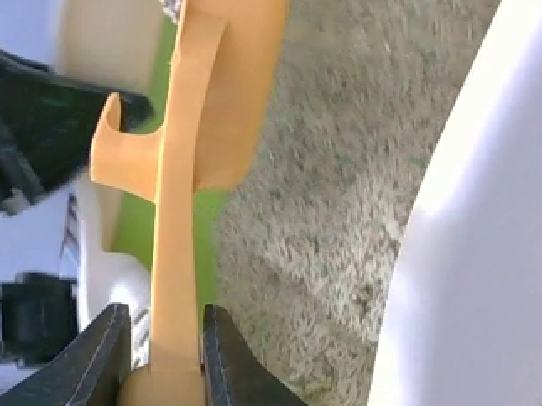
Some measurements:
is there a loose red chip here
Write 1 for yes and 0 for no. 0
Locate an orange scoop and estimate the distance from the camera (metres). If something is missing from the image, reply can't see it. 237,24, 0.190 m
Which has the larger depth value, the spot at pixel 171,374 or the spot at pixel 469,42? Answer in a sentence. Depth comparison of the spot at pixel 171,374 and the spot at pixel 469,42: the farther is the spot at pixel 469,42.
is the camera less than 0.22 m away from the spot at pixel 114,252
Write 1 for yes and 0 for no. 0
